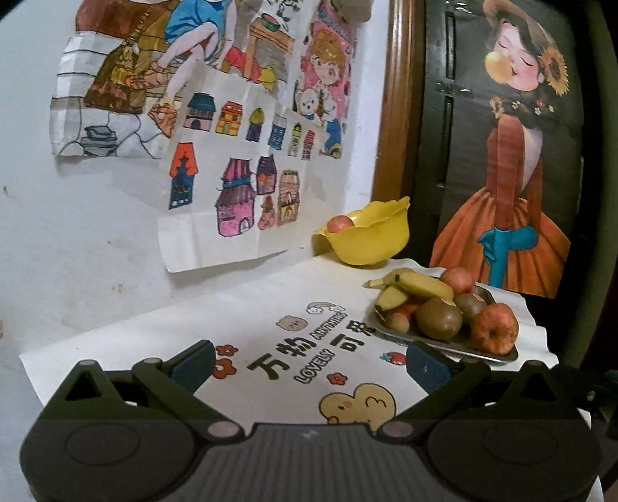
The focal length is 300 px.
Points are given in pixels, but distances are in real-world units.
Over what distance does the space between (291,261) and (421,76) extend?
0.75 metres

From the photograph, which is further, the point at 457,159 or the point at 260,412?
the point at 457,159

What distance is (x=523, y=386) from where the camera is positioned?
66mm

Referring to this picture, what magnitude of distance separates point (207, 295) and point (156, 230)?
11.9cm

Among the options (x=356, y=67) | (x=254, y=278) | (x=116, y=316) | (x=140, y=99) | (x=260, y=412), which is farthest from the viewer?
(x=356, y=67)

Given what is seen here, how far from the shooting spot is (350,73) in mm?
646

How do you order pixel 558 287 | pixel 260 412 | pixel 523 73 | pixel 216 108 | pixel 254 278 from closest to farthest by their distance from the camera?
pixel 260 412 → pixel 216 108 → pixel 254 278 → pixel 523 73 → pixel 558 287

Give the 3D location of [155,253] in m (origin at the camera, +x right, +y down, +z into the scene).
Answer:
(-0.173, 0.001, 0.305)

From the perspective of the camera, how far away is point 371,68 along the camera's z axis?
27.81 inches

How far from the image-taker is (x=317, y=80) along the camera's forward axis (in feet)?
1.73

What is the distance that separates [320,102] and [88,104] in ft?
1.53

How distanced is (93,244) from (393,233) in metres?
0.50

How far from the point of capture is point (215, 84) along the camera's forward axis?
31.6cm

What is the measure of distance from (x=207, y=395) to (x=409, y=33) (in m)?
0.93

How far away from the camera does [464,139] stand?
2.781 feet

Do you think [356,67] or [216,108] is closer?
[216,108]

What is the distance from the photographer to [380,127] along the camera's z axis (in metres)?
0.73

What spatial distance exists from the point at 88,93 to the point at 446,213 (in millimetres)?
978

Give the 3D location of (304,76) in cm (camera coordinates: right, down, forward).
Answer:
(-0.9, -32.5, 48.7)

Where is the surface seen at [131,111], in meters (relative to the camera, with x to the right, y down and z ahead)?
(-0.176, -0.142, 0.235)

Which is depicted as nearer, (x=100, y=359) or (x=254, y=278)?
(x=100, y=359)

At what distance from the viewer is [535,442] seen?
0.04m

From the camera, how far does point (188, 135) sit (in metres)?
0.31
